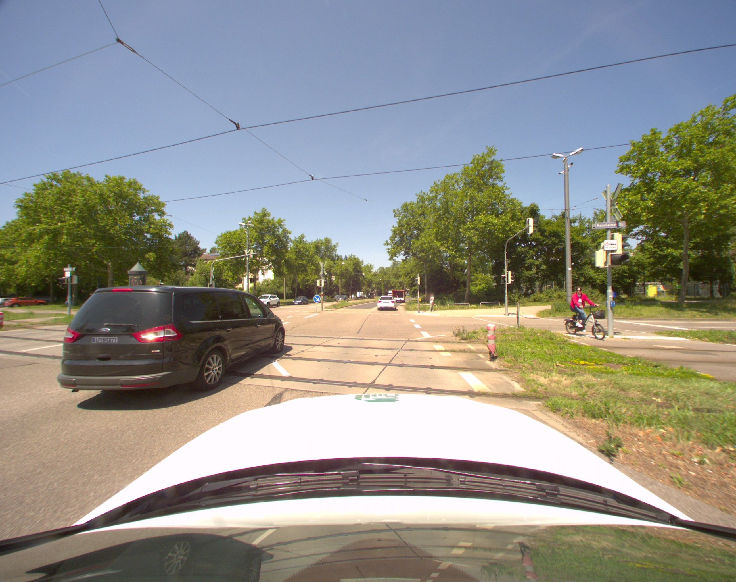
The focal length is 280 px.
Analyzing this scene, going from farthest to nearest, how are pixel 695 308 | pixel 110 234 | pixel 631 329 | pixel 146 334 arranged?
pixel 110 234 > pixel 695 308 > pixel 631 329 > pixel 146 334

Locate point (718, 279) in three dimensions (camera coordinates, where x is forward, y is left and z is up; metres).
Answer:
(27.61, -34.63, 1.00)

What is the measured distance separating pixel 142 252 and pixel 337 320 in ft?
106

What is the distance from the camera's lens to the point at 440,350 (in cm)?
744

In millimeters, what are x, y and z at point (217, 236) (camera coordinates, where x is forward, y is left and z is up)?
(38909, 22046, 7451)

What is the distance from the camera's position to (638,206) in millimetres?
19464

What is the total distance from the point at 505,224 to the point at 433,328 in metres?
15.8

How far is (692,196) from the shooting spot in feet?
52.4

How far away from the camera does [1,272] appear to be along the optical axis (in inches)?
1865

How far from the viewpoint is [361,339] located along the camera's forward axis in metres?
9.33

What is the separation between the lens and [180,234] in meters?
65.1

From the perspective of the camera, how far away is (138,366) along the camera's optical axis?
3.36m

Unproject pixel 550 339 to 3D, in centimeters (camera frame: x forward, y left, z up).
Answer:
(878, -565, -157)

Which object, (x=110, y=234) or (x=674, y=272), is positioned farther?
(x=110, y=234)

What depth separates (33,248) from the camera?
37187 mm

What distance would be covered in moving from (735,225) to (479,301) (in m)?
19.8

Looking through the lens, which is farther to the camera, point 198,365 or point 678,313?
point 678,313

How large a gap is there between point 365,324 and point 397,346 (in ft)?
20.1

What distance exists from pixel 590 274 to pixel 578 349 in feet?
86.4

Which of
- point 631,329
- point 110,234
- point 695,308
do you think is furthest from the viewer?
point 110,234

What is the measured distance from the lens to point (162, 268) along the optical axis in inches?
1472

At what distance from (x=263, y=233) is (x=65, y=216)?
67.4ft

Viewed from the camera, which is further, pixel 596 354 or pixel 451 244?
pixel 451 244
